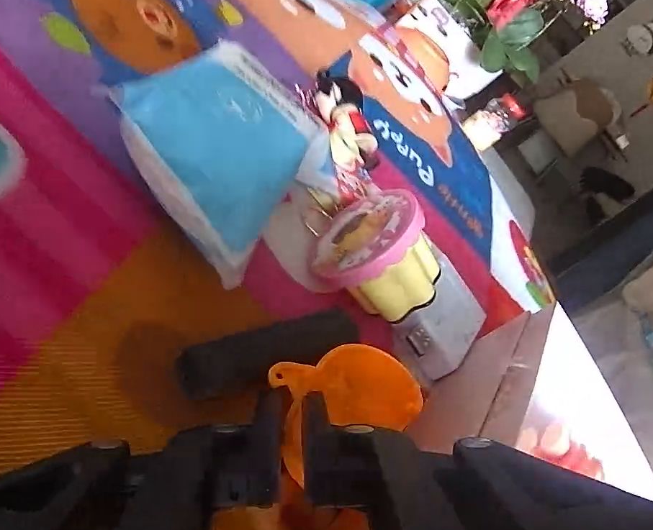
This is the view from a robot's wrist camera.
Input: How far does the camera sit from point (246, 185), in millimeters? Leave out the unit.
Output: 183
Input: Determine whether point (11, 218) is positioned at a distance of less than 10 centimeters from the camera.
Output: No
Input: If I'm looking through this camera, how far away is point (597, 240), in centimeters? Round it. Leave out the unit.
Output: 212
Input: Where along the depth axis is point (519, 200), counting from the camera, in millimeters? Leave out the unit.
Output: 1253
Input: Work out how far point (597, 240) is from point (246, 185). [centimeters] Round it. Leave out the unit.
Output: 228
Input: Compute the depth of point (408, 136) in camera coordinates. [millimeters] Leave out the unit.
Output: 420
